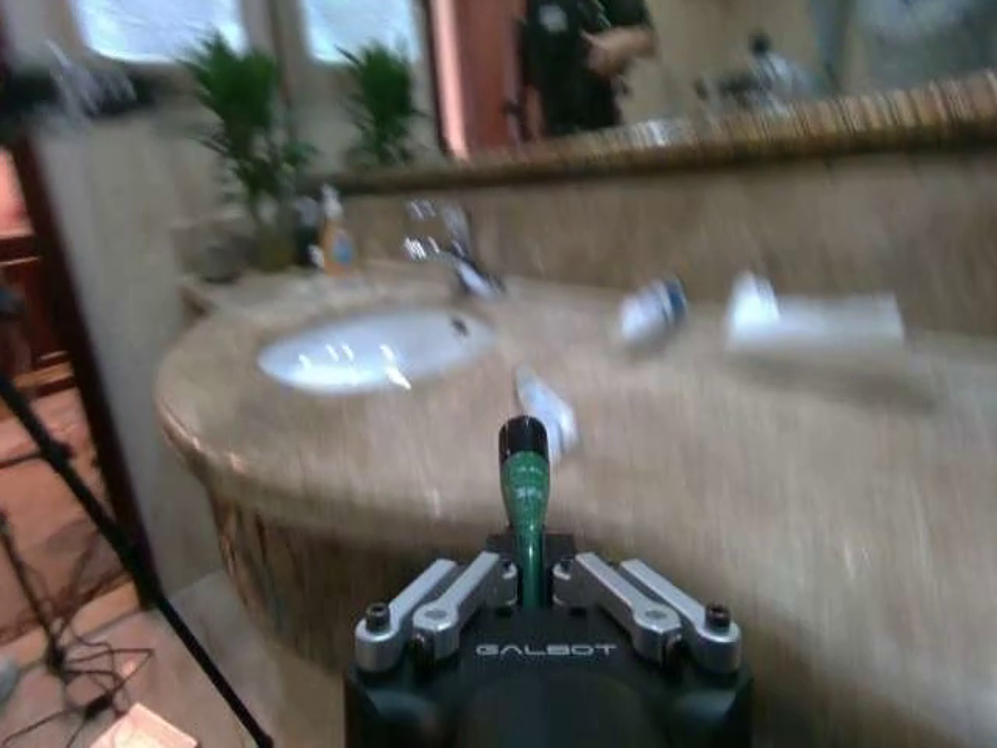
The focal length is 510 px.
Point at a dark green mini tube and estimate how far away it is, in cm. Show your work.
Pixel: (524, 463)
Endpoints: (507, 511), (546, 511)
Apparent span = 546 - 507 = 39 px
Actual span ≈ 1.6 cm
Depth = focal length * actual span / apparent span = 510 * 1.6 / 39 = 20.9 cm
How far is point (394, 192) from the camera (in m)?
1.212
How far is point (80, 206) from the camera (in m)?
1.308
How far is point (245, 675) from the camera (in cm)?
133.3
